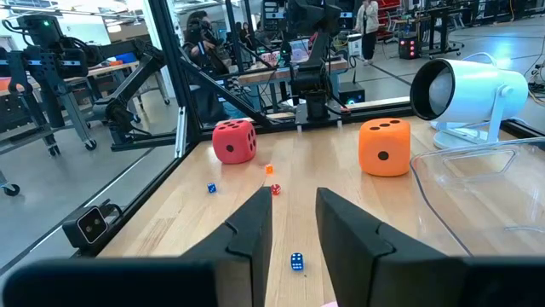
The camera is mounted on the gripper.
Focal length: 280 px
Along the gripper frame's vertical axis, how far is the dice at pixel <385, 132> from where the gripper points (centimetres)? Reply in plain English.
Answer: In the gripper's frame, the vertical correction needed to align with the dice at pixel <385, 132> is 7.2 centimetres down.
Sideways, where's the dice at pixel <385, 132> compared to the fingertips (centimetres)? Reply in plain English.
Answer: Measured sideways from the fingers, the position of the dice at pixel <385, 132> is 17.4 centimetres right.
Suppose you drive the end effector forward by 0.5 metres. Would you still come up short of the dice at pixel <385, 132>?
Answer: no
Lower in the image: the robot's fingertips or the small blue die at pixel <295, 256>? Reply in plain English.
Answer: In the image, the small blue die at pixel <295, 256> appears lower than the robot's fingertips.
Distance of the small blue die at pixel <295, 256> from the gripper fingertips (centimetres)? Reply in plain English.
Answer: The Euclidean distance from the gripper fingertips to the small blue die at pixel <295, 256> is 24.0 centimetres.
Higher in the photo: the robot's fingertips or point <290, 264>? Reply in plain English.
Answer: The robot's fingertips are higher in the photo.
